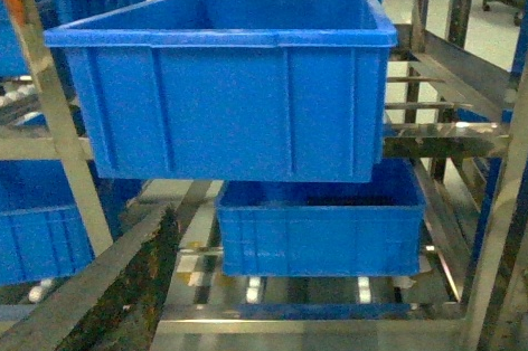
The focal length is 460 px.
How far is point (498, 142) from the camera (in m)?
0.657
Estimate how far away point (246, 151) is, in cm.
49.0
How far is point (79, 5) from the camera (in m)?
0.941
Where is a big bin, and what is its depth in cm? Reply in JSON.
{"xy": [225, 85], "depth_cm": 45.8}
